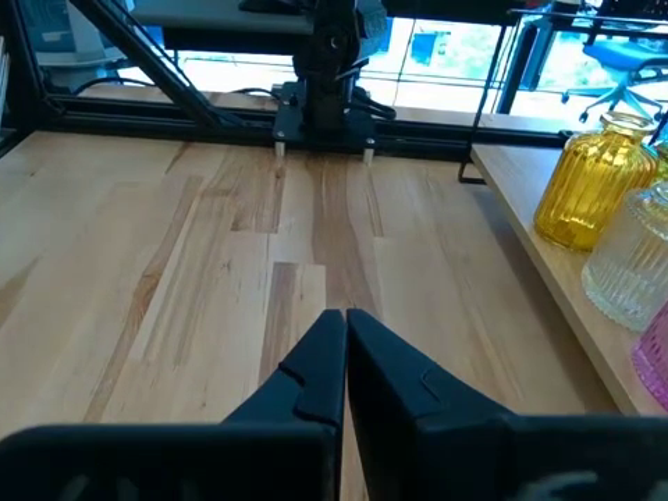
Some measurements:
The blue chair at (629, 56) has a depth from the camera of 307.9 cm.
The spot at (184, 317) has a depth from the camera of 32.2 cm.
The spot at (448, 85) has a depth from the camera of 336.5 cm.
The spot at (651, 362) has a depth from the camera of 26.7 cm.
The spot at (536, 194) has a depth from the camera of 43.6 cm.
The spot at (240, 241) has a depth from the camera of 40.2 cm.
